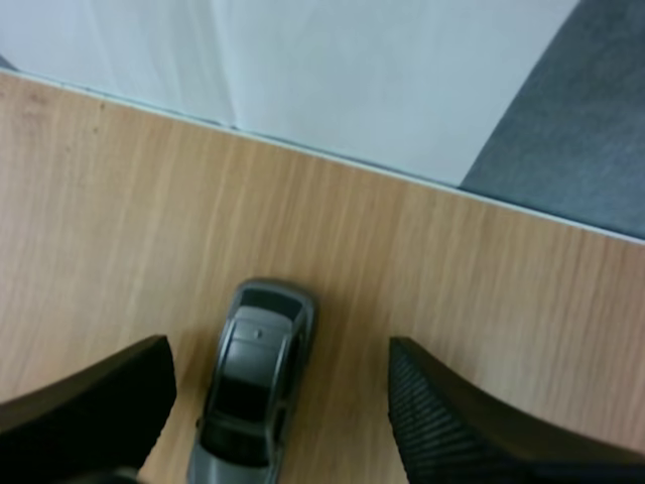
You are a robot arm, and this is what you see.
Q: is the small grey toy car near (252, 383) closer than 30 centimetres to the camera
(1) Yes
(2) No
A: 1
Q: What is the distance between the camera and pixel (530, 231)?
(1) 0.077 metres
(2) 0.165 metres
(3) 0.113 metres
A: 3
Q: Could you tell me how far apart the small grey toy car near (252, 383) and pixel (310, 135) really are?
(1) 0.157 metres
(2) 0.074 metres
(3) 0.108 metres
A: 2
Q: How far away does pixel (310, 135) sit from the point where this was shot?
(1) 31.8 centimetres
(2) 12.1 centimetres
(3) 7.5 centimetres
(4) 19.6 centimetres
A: 2
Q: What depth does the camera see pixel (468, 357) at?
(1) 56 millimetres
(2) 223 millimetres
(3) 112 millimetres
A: 3
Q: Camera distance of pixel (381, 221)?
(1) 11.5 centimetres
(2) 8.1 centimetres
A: 1
